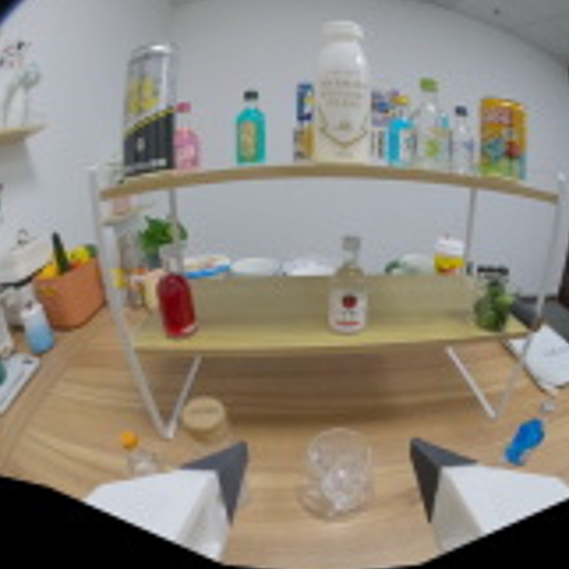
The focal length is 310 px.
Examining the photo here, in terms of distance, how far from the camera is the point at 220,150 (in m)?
1.925

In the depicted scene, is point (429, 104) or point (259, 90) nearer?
point (429, 104)

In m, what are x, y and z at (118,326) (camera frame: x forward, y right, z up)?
(0.297, -0.181, -0.043)

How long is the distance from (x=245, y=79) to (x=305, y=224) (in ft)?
3.690

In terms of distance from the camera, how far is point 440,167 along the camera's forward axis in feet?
0.812

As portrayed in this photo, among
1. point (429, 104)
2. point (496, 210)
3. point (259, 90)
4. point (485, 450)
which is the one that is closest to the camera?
point (429, 104)

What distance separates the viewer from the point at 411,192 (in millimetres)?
1976

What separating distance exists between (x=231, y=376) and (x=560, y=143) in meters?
3.109

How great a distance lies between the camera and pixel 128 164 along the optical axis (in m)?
0.248

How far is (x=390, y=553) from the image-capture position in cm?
20.4

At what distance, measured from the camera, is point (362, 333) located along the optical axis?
31.5 centimetres

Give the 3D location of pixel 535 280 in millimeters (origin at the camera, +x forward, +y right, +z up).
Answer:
(2176, 2313, 65)

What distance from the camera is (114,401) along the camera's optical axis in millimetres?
439

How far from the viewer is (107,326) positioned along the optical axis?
682 millimetres

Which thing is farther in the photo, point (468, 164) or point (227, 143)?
point (227, 143)

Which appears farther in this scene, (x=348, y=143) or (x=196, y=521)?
(x=348, y=143)

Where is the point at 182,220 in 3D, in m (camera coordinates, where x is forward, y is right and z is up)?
(2.118, -0.746, 0.459)

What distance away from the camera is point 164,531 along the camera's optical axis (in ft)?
0.173

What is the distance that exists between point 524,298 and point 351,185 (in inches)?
77.41

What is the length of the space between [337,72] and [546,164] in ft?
9.160

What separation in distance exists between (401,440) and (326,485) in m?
0.153

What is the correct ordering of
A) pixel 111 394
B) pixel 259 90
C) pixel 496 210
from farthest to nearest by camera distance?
1. pixel 496 210
2. pixel 259 90
3. pixel 111 394

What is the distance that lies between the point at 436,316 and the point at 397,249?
193.5 centimetres
